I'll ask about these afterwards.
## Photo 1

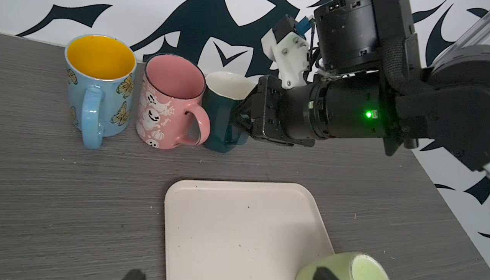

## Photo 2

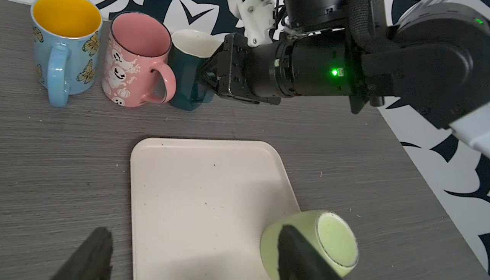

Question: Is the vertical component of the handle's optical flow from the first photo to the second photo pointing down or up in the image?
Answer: up

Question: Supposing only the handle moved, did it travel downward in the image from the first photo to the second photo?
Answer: no

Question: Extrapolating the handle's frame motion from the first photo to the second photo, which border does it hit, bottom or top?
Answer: top

